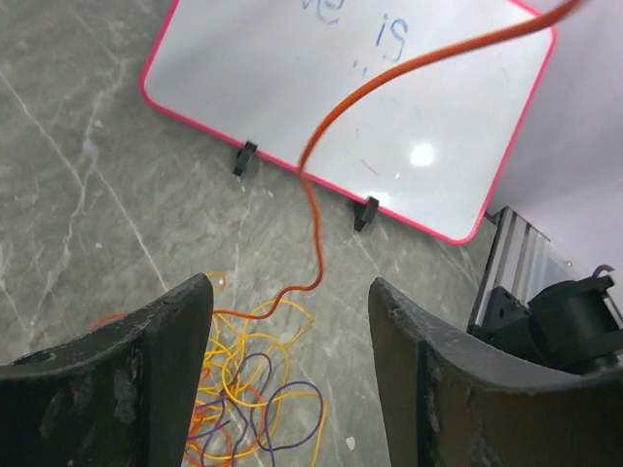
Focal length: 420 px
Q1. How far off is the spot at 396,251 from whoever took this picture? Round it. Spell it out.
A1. twenty inches

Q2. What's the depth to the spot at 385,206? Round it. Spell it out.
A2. nineteen inches

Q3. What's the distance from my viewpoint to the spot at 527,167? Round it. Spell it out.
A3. twenty-six inches

